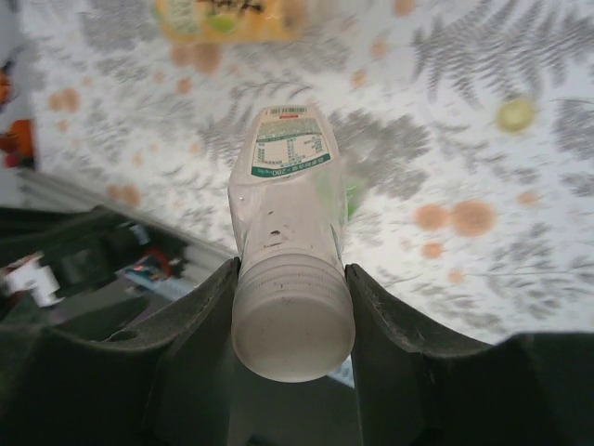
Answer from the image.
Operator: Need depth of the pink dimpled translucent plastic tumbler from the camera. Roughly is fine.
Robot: This photo doesn't show any pink dimpled translucent plastic tumbler.
Operator: How much distance separates the camera from the pale bottle? Roughly is fine.
Robot: around 16 cm
Operator: Estimate how far from the lens the point at (x=189, y=408) is. Roughly is fine.
Robot: around 8 cm
Operator: depth of the point at (x=208, y=210)
Roughly is fine.
Robot: around 53 cm
